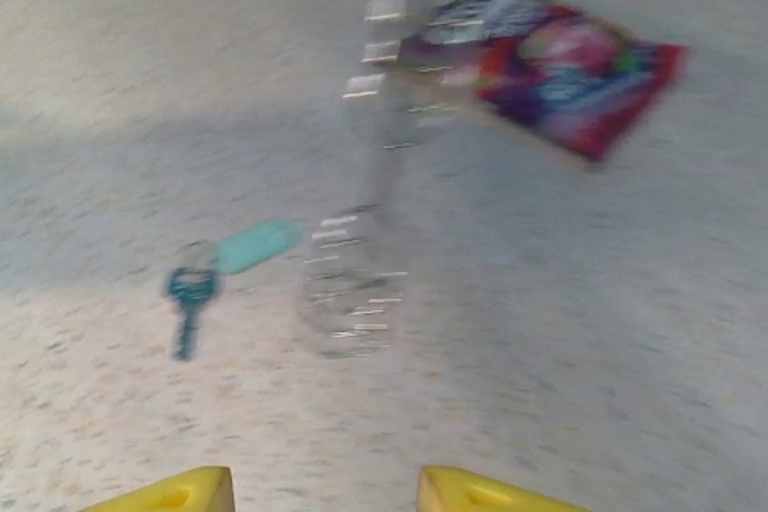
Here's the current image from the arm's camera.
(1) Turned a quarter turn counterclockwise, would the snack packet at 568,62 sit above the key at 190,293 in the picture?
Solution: yes
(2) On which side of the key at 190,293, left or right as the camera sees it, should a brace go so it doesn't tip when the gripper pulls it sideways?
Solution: right
